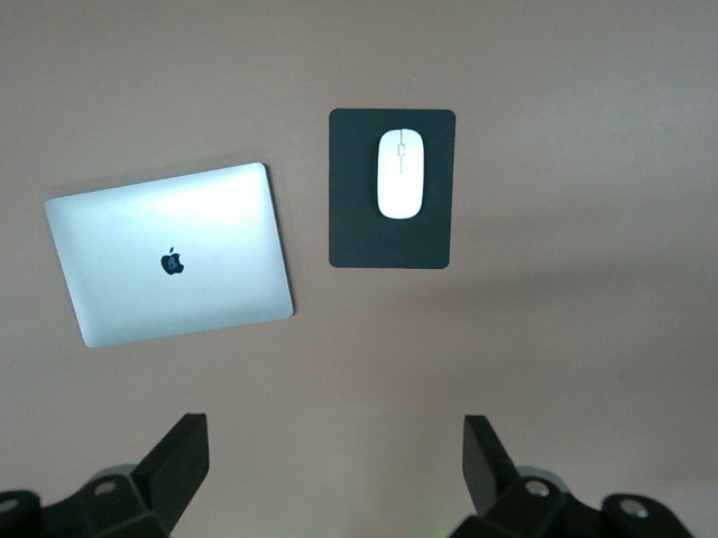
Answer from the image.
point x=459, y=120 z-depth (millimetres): 564
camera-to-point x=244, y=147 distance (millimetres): 572
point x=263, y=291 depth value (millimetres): 598
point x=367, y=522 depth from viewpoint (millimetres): 671
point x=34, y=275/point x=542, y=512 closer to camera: point x=542, y=512
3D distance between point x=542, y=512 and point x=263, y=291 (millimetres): 533
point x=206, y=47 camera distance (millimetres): 551
